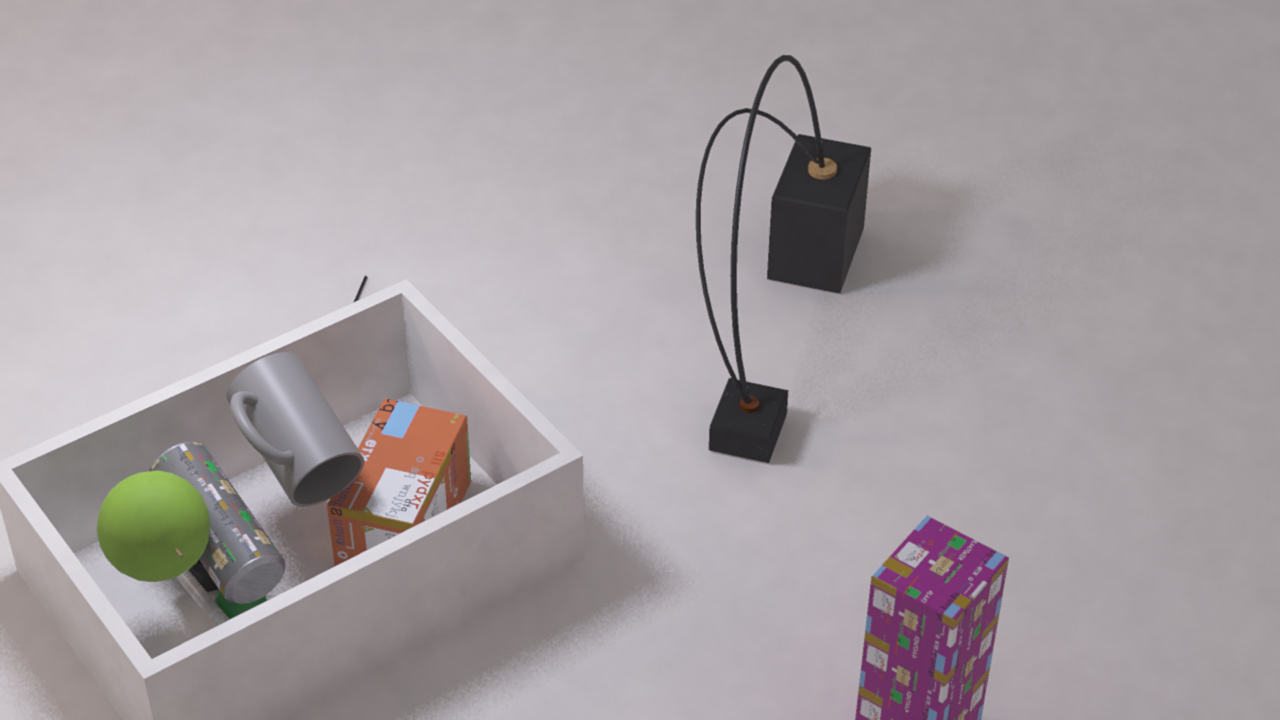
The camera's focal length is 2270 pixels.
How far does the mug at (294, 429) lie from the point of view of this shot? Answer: 1.74 m.
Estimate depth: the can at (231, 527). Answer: 1.74 m.
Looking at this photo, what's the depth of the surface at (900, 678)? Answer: 1.61 m.
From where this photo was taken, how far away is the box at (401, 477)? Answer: 1.80 m.
